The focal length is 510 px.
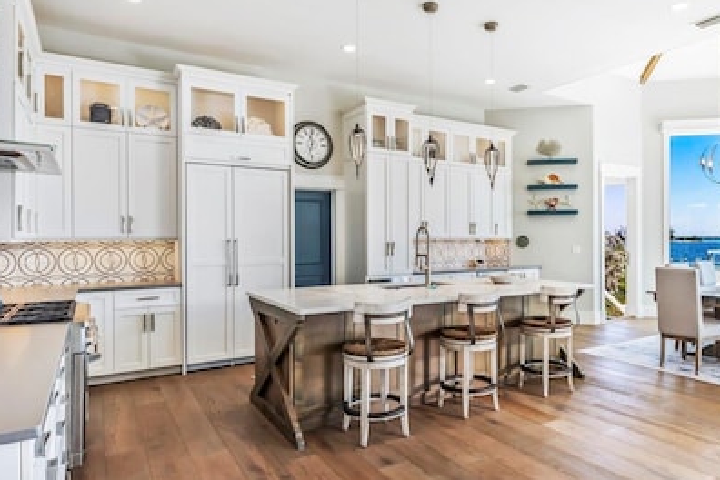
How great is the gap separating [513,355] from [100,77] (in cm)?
446

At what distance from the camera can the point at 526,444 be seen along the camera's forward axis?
3131mm

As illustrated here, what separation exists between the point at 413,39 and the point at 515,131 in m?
2.98

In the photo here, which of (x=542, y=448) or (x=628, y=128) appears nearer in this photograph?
(x=542, y=448)

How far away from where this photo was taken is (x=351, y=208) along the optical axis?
6.26 metres

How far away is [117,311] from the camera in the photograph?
4805 mm

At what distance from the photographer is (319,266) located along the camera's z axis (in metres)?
6.21

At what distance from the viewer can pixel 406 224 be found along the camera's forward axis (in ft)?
20.5

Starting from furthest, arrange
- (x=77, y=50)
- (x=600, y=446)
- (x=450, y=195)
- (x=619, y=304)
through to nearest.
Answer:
(x=619, y=304)
(x=450, y=195)
(x=77, y=50)
(x=600, y=446)

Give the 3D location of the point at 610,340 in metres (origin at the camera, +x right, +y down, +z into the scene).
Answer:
(3.05, 1.23, 5.92)

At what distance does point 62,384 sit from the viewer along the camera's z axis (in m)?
2.33

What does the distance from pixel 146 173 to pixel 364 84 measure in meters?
2.76

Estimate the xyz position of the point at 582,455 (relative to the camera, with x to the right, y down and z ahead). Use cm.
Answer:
(134, 129, 294)

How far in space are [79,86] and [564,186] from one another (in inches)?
233

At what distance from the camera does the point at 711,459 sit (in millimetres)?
2789

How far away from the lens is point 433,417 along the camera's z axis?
3.70 metres

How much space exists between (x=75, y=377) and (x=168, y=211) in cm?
242

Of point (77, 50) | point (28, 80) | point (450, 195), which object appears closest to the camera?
point (28, 80)

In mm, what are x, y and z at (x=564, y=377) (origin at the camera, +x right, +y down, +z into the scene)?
(1863, 1240, 4457)

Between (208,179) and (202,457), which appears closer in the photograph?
(202,457)

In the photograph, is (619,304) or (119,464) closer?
(119,464)

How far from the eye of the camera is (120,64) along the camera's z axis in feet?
16.8

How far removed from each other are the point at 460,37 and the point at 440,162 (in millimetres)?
1974
